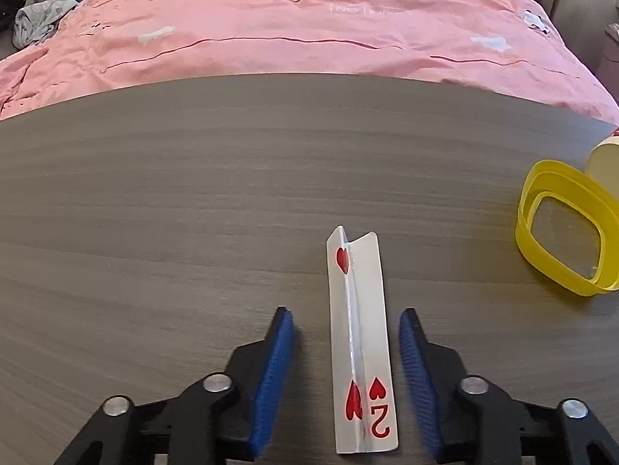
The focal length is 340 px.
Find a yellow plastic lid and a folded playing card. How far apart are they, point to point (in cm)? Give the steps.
Yellow plastic lid: at (573, 236), depth ≈ 15.6 cm
Folded playing card: at (363, 352), depth ≈ 11.2 cm
Offset across the image ≈ 12.5 cm
Depth offset = 15.6 - 11.2 = 4.4 cm
Total distance = √(offset across the image² + depth offset²) = √(12.5² + 4.4²) = 13.3 cm
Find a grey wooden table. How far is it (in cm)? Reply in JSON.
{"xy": [122, 225], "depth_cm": 15.2}
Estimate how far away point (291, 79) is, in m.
0.220
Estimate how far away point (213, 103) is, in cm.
20.6
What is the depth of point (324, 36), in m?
0.433
